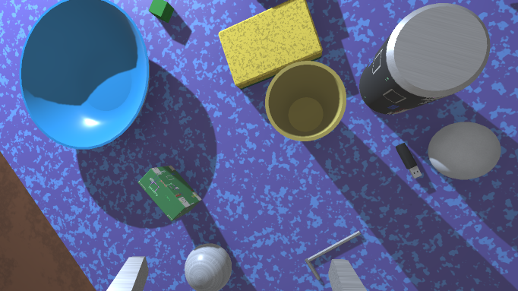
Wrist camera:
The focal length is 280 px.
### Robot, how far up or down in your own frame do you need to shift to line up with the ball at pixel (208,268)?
16.6 cm down.

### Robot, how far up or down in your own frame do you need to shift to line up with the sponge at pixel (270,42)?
5.0 cm up.

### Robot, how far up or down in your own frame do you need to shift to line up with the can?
6.0 cm up.

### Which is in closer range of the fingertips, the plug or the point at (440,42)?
The point at (440,42).

